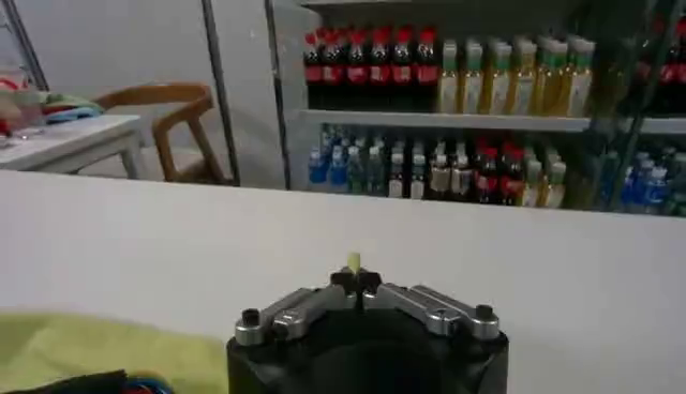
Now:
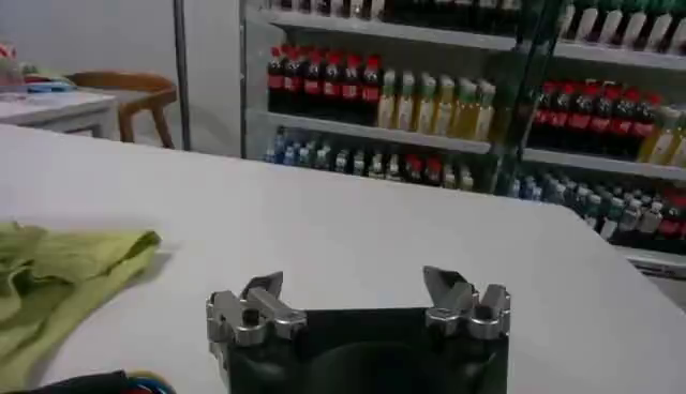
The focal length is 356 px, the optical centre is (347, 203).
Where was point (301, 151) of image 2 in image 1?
[350, 150]
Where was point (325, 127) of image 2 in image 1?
[376, 120]
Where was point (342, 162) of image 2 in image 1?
[399, 158]
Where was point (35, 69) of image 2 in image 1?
[61, 96]
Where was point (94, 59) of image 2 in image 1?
[134, 74]
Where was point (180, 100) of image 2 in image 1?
[219, 104]
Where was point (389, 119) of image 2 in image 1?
[453, 101]
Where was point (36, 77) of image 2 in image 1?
[59, 106]
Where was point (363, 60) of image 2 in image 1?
[415, 34]
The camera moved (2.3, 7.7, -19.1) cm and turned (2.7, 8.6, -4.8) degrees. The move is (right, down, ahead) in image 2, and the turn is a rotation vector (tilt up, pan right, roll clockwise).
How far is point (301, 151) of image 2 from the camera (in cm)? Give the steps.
Match in image 1: (350, 150)
Lens distortion: small
With the camera's turn undone = (350, 150) rotated by (-2.7, -8.6, 4.8) degrees = (300, 165)
Parallax in y = 165 − 151 = 14 px
Pixels from centre = 165 − 203 = -38 px
Depth = (focal length × move down − pixels from centre × move ahead) / parallax = (356 × 7.7 − (-38) × (-19.1)) / 14 = (2741.2 − 725.8) / 14 = 2015.4 / 14 = 144.0 cm
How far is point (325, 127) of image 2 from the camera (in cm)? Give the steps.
Match in image 1: (376, 120)
Lens distortion: small
With the camera's turn undone = (376, 120) rotated by (-2.7, -8.6, 4.8) degrees = (329, 138)
Parallax in y = 138 − 127 = 11 px
Pixels from centre = 138 − 203 = -65 px
Depth = (focal length × move down − pixels from centre × move ahead) / parallax = (356 × 7.7 − (-65) × (-19.1)) / 11 = (2741.2 − 1241.5) / 11 = 1499.7 / 11 = 136.3 cm
